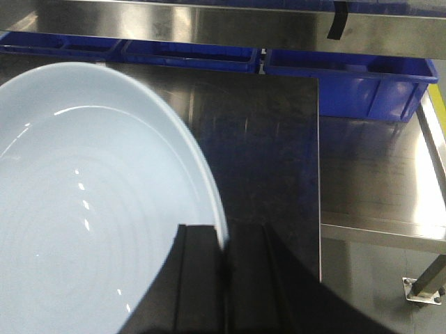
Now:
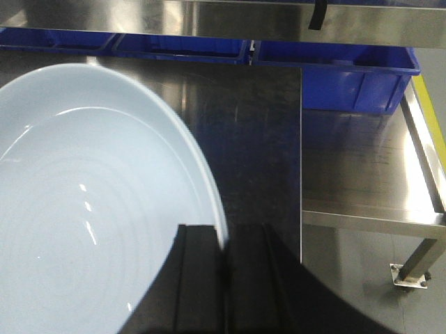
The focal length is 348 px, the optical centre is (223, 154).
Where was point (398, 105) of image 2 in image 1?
[414, 113]
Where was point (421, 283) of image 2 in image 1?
[435, 299]
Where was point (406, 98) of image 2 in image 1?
[422, 106]
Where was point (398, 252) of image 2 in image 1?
[411, 267]
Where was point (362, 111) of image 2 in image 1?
[376, 119]
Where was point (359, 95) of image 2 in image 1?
[374, 103]
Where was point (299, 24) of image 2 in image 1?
[316, 33]
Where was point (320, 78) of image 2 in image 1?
[333, 84]
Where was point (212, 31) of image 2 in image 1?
[226, 39]
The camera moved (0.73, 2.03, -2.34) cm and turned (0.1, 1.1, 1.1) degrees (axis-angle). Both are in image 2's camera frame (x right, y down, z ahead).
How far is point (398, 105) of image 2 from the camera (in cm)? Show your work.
Match in image 1: (414, 113)
Lens distortion: small
With the camera's turn undone = (414, 113) rotated by (-0.1, -1.1, -1.1) degrees = (405, 110)
Shift in x = 405 - 398 = 7 px, too small to triangulate
Depth by eye: about 114.7 cm
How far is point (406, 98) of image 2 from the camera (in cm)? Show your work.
Match in image 1: (422, 106)
Lens distortion: small
With the camera's turn undone = (422, 106) rotated by (-0.1, -1.1, -1.1) degrees = (412, 103)
Shift in x = 412 - 406 = 6 px, too small to triangulate
Depth by eye: about 114.1 cm
